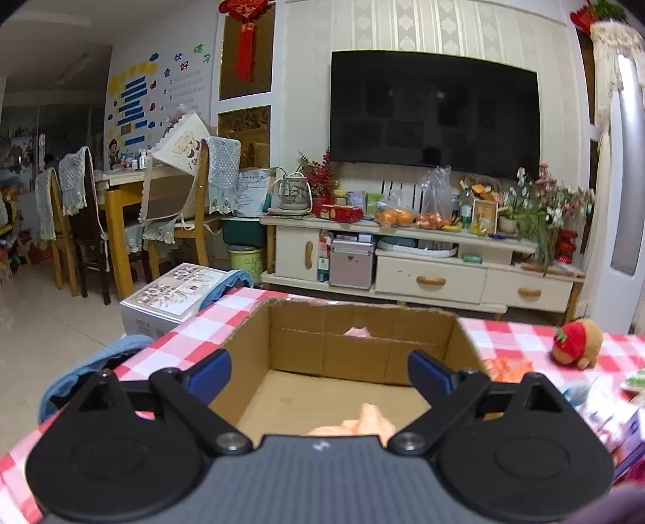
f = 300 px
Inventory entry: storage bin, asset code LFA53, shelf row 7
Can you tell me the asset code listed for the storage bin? The storage bin's asset code is LFA53.
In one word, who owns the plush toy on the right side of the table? Unknown
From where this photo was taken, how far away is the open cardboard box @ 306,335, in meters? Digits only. 0.34
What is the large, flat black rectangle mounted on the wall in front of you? A television
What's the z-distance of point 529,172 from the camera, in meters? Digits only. 1.23
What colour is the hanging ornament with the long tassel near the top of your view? Red
